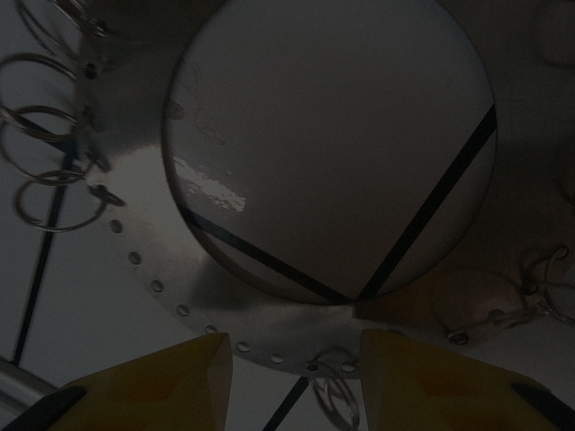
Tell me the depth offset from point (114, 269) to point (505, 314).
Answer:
-2.1 cm
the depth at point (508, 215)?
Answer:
9.0 cm
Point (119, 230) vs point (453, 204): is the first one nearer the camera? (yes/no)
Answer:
no
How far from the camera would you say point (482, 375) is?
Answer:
6.6 cm
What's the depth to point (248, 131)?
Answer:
9.6 cm
